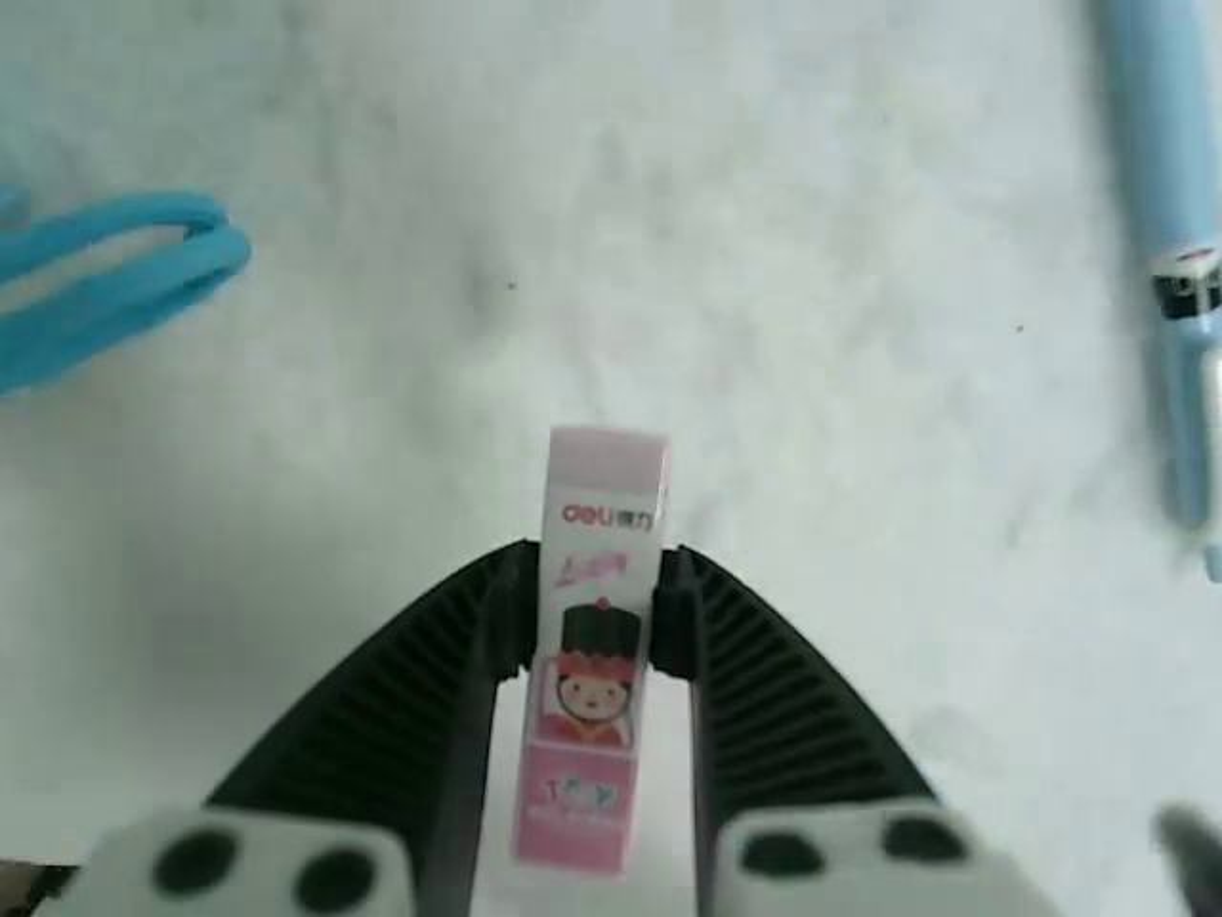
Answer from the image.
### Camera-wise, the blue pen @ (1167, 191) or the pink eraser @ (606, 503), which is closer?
The pink eraser

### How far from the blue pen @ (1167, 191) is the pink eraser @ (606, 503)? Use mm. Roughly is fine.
Roughly 118 millimetres

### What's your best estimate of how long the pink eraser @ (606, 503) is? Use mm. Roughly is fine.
Roughly 71 millimetres

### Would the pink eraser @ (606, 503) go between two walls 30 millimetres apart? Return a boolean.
True

